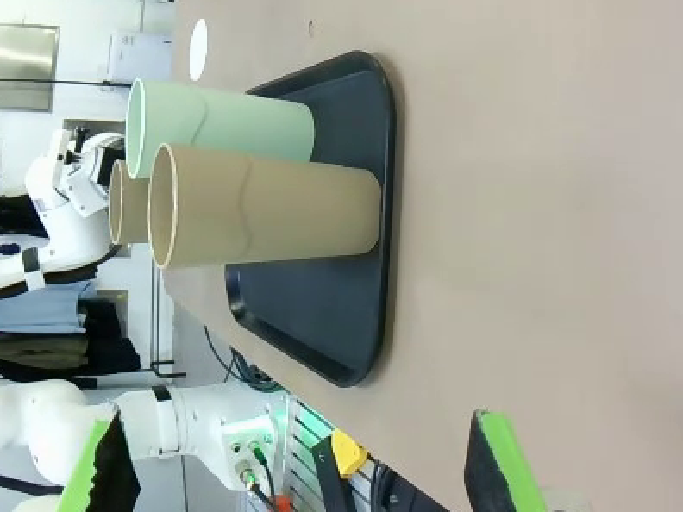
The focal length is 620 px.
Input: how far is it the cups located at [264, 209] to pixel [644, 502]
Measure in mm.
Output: Somewhere around 283 mm.
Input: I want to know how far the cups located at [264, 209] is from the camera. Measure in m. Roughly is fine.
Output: 0.40 m, roughly.
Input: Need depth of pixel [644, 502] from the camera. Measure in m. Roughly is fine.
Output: It's about 0.26 m away.
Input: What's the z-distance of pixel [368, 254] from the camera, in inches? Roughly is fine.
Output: Somewhere near 19 in.
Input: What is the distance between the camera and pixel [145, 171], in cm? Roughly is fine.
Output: Close to 49 cm.
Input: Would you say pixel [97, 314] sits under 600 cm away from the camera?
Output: Yes.
